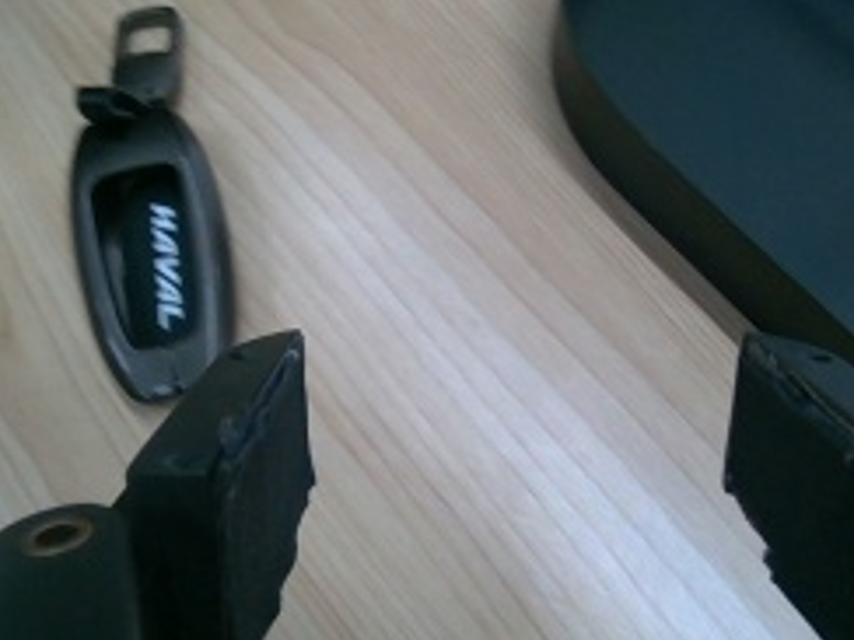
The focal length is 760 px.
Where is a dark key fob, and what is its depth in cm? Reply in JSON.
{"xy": [148, 211], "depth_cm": 21.2}
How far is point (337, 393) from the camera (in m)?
0.206
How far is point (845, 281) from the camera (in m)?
0.217
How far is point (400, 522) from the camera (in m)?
0.193
